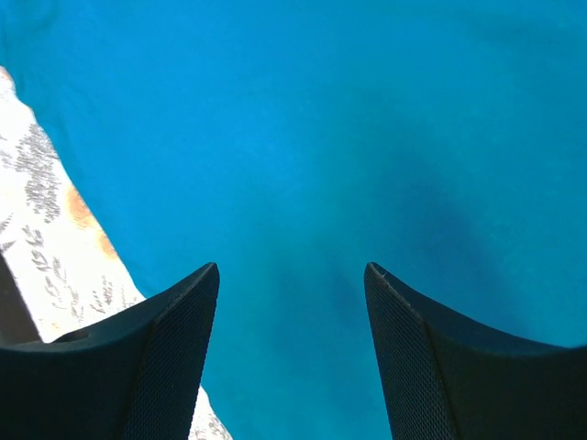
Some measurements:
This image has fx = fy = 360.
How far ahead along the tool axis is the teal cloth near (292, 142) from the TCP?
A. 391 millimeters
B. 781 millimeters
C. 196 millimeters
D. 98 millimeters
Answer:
D
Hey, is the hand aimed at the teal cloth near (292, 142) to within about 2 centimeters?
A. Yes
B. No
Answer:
A
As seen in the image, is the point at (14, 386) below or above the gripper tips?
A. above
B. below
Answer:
B
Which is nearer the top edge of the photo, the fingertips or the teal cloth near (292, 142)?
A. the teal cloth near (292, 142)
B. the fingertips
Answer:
A
